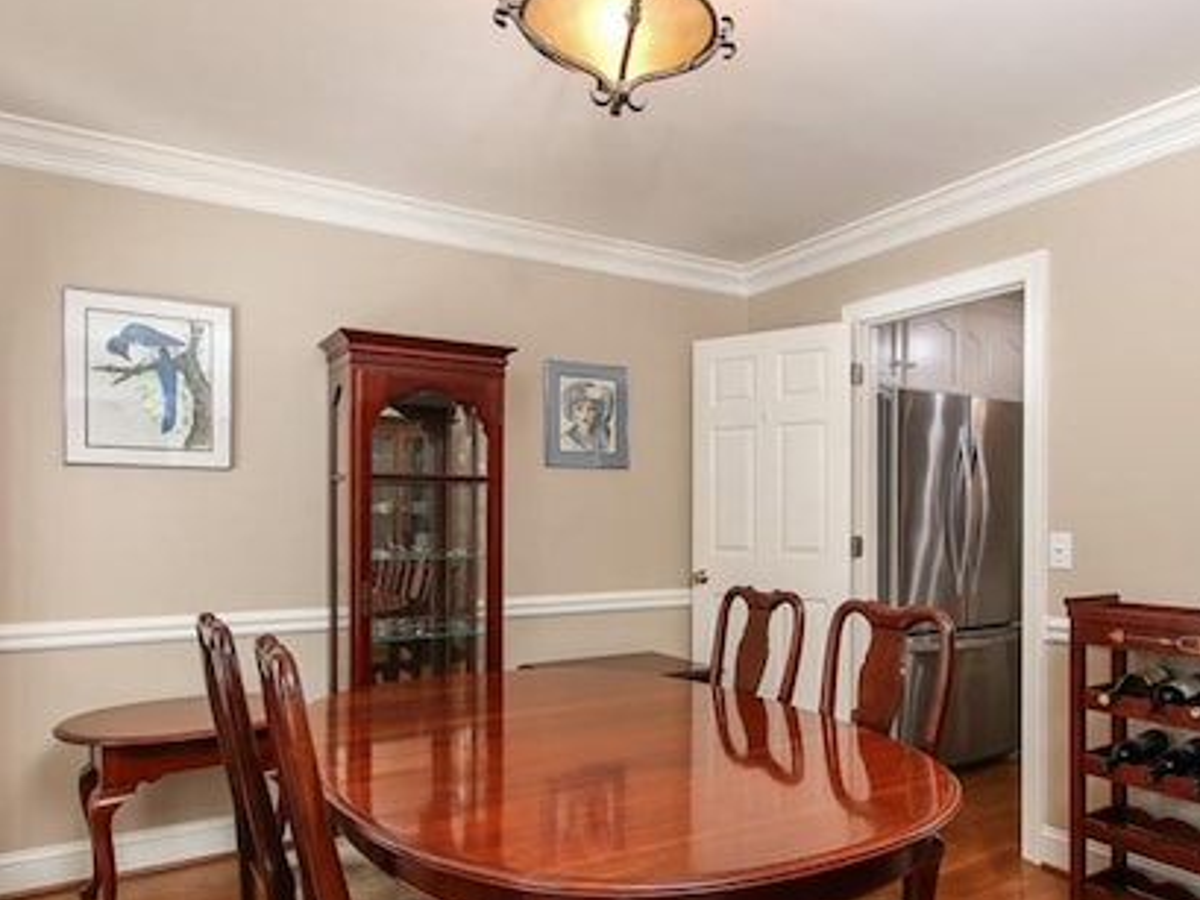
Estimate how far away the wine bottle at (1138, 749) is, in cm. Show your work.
Opposite edges: (1108, 752), (1169, 745)
Actual size ~ 18.0 cm
Apparent size = sqrt((1169 - 1108)**2 + (752 - 745)**2) = 61 px
Focal length ~ 910 px
Distance = focal length * actual size / apparent size = 910 * 18.0 / 61 = 268.5 cm
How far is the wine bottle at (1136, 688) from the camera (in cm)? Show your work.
Opposite edges: (1092, 691), (1169, 681)
Actual size ~ 22.3 cm
Apparent size = sqrt((1169 - 1092)**2 + (691 - 681)**2) = 78 px
Distance = focal length * actual size / apparent size = 910 * 22.3 / 78 = 260.2 cm
